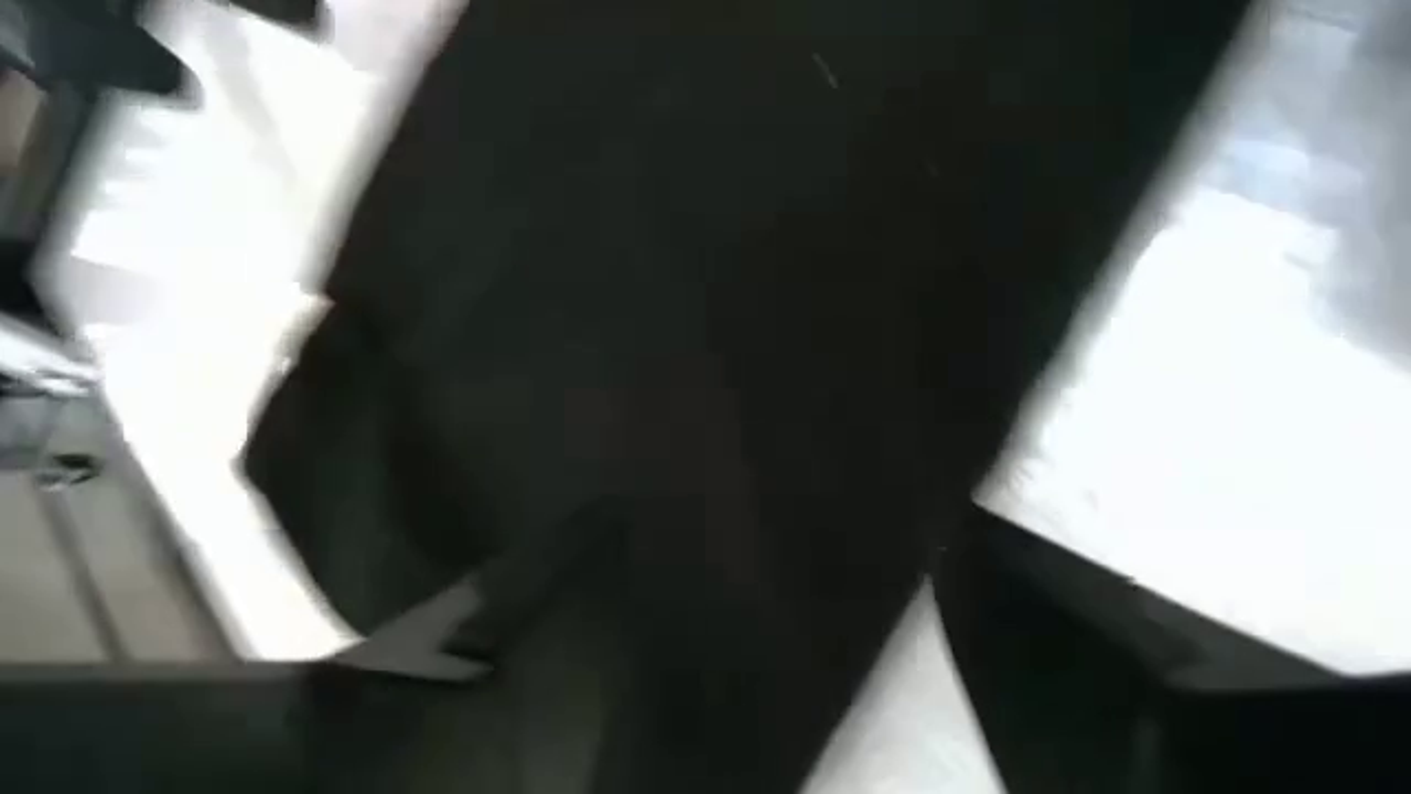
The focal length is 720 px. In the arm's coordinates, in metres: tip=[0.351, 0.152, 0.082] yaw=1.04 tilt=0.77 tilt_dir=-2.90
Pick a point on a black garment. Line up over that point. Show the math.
Black garment: pixel (737, 223)
Spot straight below the gripper: (944, 520)
Error right in the picture ≈ -0.057 m
Error up in the picture ≈ 0.091 m
Picture right, in the arm's axes = (cos(yaw), sin(yaw)) = (cos(1.04), sin(1.04)) = (0.506, 0.862)
Picture up, in the arm's axes = (-sin(yaw), cos(yaw)) = (-0.862, 0.506)
Move = error right · picture right + error up · picture up = -0.057 · (0.506, 0.862) + 0.091 · (-0.862, 0.506) = (-0.107, -0.003) m
New position = tip + move = (0.351, 0.152) + (-0.107, -0.003) = (0.244, 0.149) m
Length of the move = √((-0.107)² + (-0.003)²) = 0.107 m
Lined up already (within 0.02 m)? 0.107 ≥ 0.02, so no
